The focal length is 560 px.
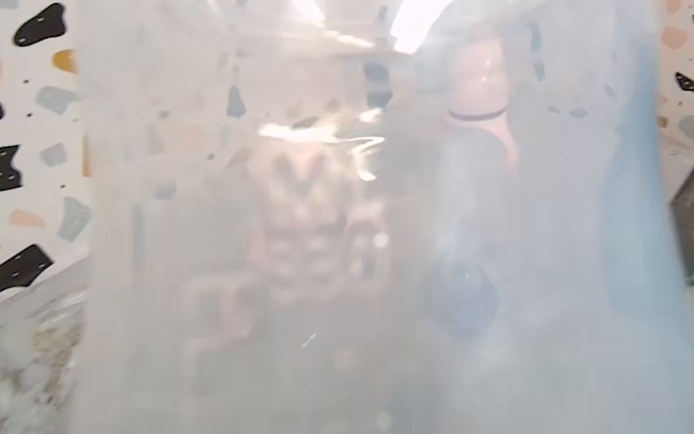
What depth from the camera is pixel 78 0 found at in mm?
537

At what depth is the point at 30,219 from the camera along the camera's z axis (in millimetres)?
584

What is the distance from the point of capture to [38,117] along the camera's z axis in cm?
55.5

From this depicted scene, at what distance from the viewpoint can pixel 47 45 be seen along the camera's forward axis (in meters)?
0.54

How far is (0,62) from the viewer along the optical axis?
51.8 centimetres
